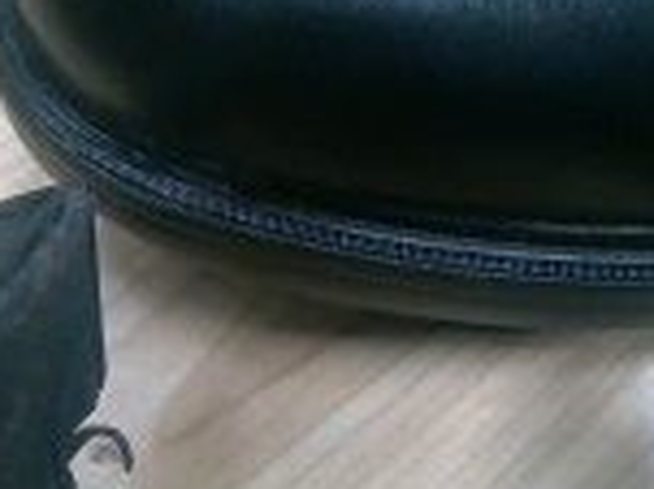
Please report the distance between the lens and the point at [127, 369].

0.121 meters

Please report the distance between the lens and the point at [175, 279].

0.127 meters

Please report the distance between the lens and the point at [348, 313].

0.124 meters

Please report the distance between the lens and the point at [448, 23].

0.086 meters

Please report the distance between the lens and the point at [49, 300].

0.083 meters

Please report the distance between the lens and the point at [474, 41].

0.087 meters

